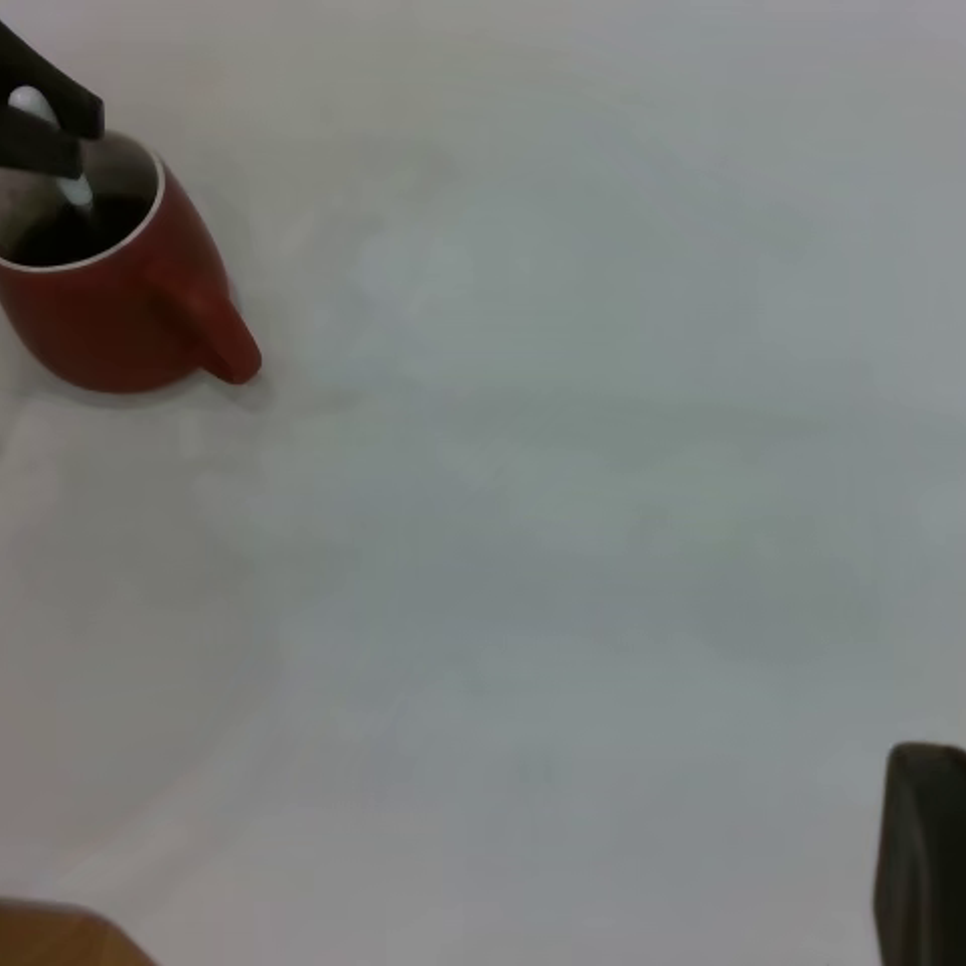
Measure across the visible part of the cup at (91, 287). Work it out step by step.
True size ≈ 9.1 cm
Opposite edges: (10, 321), (211, 237)
Apparent size = √((211 - 10)² + (321 - 237)²) = 218 px
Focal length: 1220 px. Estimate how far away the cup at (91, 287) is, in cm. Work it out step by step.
Distance from the camera = focal length × true size / apparent size = 1220 × 9.1 / 218 = 50.9 cm
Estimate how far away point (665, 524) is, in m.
0.541
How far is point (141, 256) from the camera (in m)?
0.509
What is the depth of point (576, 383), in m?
0.579
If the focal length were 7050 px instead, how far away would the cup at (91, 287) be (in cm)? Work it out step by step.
Distance from the camera = focal length × true size / apparent size = 7050 × 9.1 / 218 = 294.3 cm
